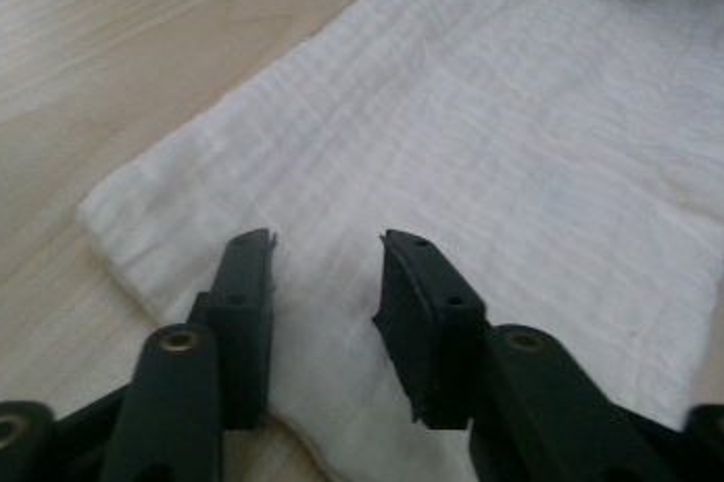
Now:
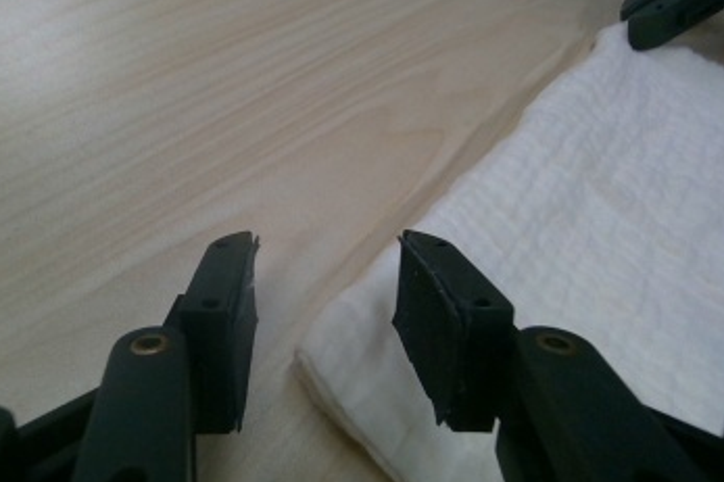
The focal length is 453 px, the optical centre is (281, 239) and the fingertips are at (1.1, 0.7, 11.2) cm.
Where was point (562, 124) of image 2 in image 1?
out of view
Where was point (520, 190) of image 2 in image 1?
[345, 57]
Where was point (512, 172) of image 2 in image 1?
[340, 40]
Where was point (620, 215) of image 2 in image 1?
[465, 82]
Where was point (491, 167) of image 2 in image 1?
[319, 34]
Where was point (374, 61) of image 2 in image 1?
out of view
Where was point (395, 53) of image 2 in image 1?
out of view
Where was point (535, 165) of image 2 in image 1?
[368, 33]
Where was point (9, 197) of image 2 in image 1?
out of view
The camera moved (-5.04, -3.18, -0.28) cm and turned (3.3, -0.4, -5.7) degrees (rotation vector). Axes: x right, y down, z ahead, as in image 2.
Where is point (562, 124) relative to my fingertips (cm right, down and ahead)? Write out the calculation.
Match in image 1: out of view, so can't triangulate
Depth ≈ 17.8 cm
Right of the camera = (x - centre x) · depth / focal length = (562 - 281) · 17.8 / 453 = 11.0 cm
Down from the camera = (y - centre y) · depth / focal length = (124 - 239) · 17.8 / 453 = -4.5 cm
From the fingertips = (right, down, depth) - fingertips = (11.0, -4.5, 17.8) - (1.1, 0.7, 11.2) = (9.9, -5.2, 6.6) cm
Is that point where the fingertips would close? no
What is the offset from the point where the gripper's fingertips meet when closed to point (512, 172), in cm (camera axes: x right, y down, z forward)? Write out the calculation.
Match in image 1: (340, 40)
Lens distortion: small
Corrected for the turn = (340, 40) rotated by (-3.3, 0.4, 5.7) degrees = (360, 77)
Disparity in x = 360 - 512 = -152 px
Pixels from centre = 360 - 281 = 79 px
Depth = (focal length · move right - pixels from centre · move ahead) / disparity = (453 · (-5.04) - 79 · (-0.28)) / (-152) = (-2283.12 - (-22.12)) / (-152) = -2261 / (-152) = 14.9 cm
Right of the camera = (x - centre x) · depth / focal length = (512 - 281) · 14.9 / 453 = 7.6 cm
Down from the camera = (y - centre y) · depth / focal length = (172 - 239) · 14.9 / 453 = -2.2 cm
From the fingertips = (right, down, depth) - fingertips = (7.6, -2.2, 14.9) - (1.1, 0.7, 11.2) = (6.5, -2.9, 3.7) cm
Is that point where the fingertips would close? no
